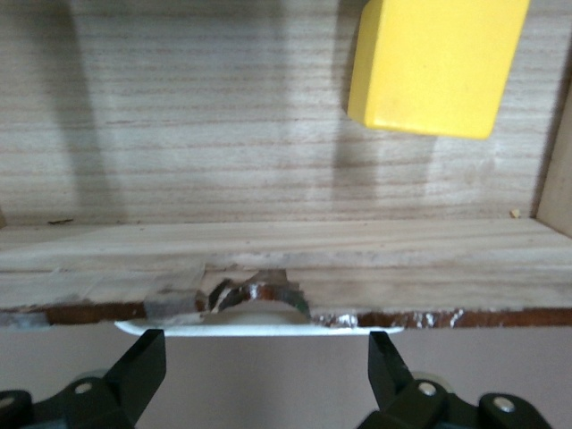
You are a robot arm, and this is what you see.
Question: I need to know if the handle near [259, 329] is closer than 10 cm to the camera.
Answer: nope

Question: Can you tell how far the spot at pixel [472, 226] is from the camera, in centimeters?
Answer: about 18.2 cm

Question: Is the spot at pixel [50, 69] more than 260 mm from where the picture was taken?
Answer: nope

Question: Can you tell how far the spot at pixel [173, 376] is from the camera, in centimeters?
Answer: about 36.1 cm

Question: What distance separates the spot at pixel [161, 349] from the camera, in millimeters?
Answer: about 148 mm

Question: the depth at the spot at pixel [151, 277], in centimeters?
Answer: about 15.1 cm

